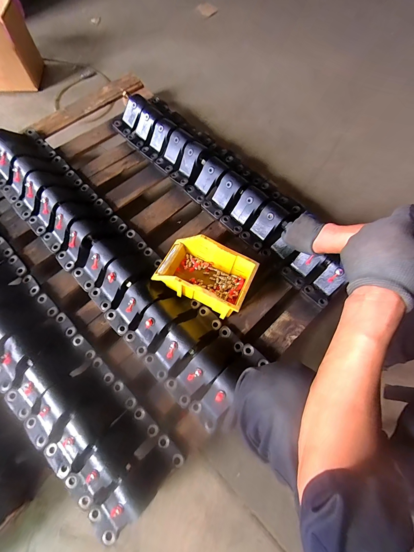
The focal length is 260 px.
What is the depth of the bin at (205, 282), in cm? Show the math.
Endpoints: (168, 252), (247, 293)
Real size ≈ 24.4 cm
Size in the image = √((247 - 168)² + (293 - 252)²) = 89 px
Depth = focal length × real size / size in the image = 260 × 24.4 / 89 = 71.3 cm
